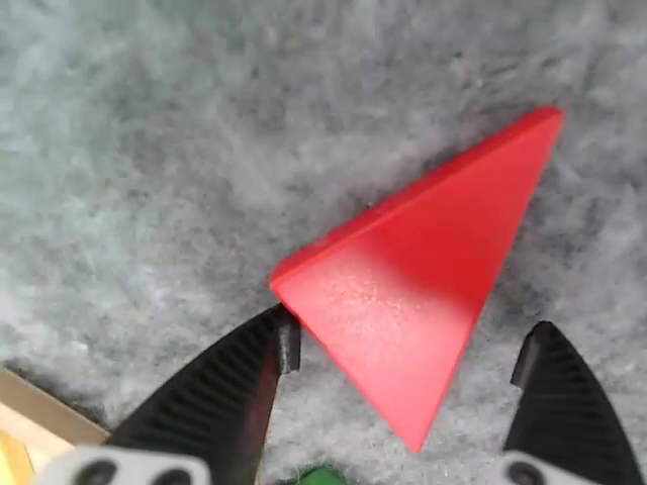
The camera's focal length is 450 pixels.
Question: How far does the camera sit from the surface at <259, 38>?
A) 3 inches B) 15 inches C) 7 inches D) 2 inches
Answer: A) 3 inches

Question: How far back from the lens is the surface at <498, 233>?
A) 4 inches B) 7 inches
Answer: A) 4 inches

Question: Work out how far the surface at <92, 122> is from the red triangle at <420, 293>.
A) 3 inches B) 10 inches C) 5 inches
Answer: A) 3 inches

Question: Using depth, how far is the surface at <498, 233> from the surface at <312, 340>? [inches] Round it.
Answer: 2 inches.

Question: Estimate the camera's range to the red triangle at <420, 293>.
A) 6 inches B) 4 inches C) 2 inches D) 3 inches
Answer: B) 4 inches

